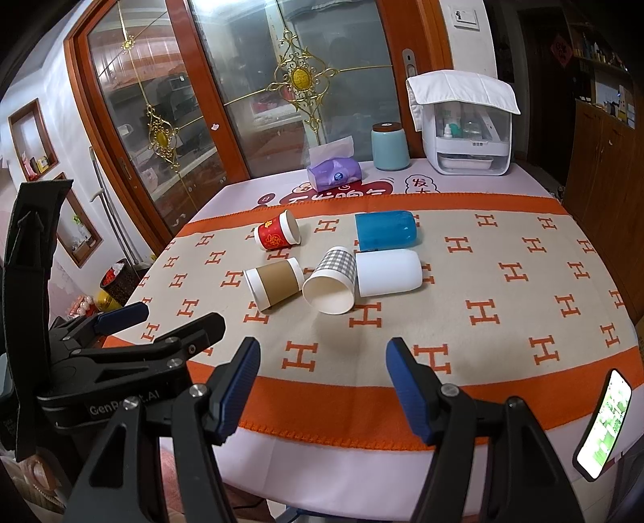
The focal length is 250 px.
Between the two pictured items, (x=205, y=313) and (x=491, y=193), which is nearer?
(x=205, y=313)

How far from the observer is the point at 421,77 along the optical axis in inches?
16.63

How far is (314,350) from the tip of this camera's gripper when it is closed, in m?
0.203

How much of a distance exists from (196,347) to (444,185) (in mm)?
642

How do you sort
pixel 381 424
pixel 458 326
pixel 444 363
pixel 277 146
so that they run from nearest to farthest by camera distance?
1. pixel 381 424
2. pixel 444 363
3. pixel 458 326
4. pixel 277 146

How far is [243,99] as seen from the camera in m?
0.670

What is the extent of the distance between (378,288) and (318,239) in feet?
0.673

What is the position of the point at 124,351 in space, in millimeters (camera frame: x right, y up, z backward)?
(-99, -37, -88)

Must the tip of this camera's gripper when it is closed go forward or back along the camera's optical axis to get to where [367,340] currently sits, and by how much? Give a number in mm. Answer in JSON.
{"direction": "forward", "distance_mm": 184}

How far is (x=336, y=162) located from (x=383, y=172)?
0.150m

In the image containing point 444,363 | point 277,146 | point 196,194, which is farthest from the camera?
point 196,194

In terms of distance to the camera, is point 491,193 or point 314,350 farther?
point 491,193

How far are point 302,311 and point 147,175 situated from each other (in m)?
1.280

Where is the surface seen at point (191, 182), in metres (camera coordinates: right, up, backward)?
(-0.724, 0.519, -1.145)

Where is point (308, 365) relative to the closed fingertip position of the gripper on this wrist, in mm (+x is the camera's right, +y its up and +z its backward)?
(-20, -79, -179)

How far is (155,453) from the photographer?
54 mm

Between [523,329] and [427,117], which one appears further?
[427,117]

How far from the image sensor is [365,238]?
1.312 ft

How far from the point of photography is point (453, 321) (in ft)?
0.981

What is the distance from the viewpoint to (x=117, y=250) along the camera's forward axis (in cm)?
117.0

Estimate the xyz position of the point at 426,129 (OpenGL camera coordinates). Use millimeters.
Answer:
(289, 414, -557)

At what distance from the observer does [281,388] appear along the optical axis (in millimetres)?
291

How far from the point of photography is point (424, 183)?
57.5 cm

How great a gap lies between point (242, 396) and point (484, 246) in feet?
1.470

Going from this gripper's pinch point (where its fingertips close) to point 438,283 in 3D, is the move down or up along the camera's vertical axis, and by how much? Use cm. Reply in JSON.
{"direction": "up", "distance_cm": 2.6}

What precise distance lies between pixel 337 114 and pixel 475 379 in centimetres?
82.0

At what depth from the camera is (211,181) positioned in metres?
1.201
